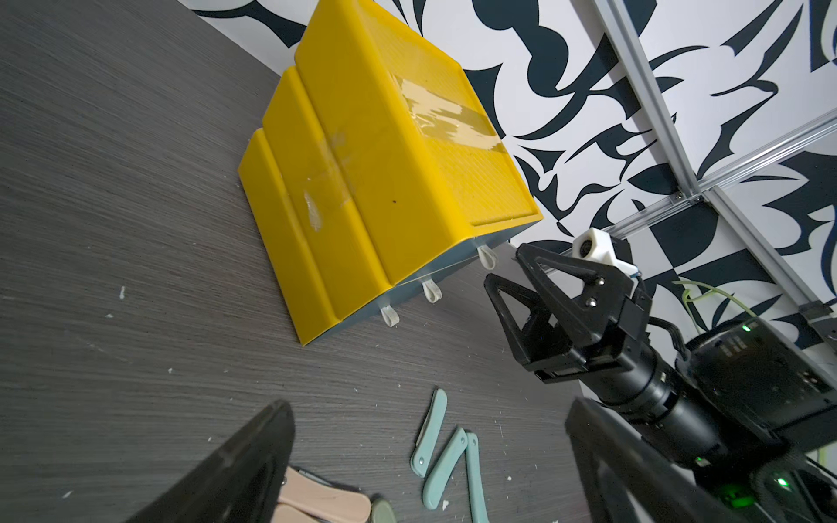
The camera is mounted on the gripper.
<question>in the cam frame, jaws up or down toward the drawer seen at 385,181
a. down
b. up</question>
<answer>b</answer>
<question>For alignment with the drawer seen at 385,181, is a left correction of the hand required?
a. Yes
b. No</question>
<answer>a</answer>
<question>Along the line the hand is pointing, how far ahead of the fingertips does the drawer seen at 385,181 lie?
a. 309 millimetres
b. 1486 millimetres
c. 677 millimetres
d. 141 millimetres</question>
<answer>d</answer>
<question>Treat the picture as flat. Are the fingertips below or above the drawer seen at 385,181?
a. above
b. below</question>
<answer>b</answer>
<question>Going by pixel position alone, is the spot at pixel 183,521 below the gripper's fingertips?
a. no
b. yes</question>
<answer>b</answer>
